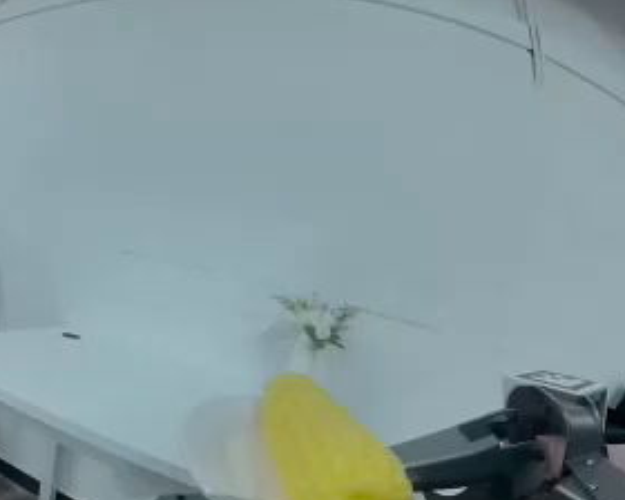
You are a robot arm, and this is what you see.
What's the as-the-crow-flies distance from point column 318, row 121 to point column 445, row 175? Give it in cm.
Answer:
Around 43.0 cm.
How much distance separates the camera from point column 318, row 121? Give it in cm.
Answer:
115.8 cm.
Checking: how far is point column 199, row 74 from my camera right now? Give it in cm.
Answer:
That's 116.6 cm.
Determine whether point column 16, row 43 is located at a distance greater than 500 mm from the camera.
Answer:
Yes.
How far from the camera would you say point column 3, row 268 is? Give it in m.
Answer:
Roughly 0.974 m from the viewpoint.
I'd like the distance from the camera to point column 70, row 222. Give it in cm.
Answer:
Roughly 102.9 cm.
